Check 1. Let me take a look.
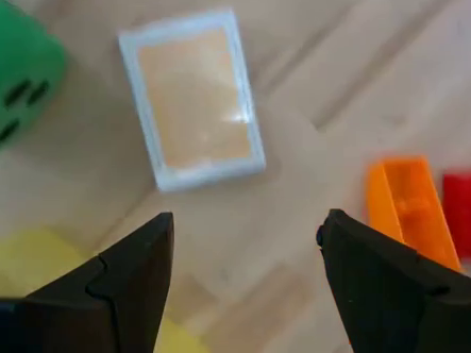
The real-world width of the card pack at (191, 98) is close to 66 millimeters.
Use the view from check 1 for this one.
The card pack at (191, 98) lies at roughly 195 millimeters from the camera.
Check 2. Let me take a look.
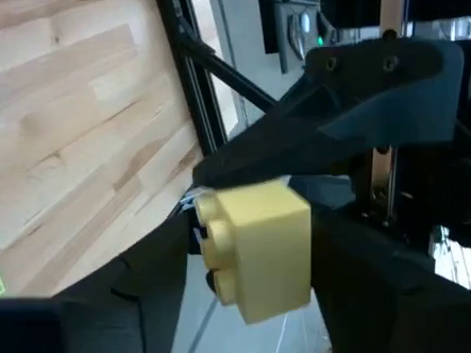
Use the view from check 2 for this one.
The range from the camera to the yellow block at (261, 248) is 83 millimeters.
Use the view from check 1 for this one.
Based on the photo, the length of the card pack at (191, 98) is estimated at 94 millimeters.
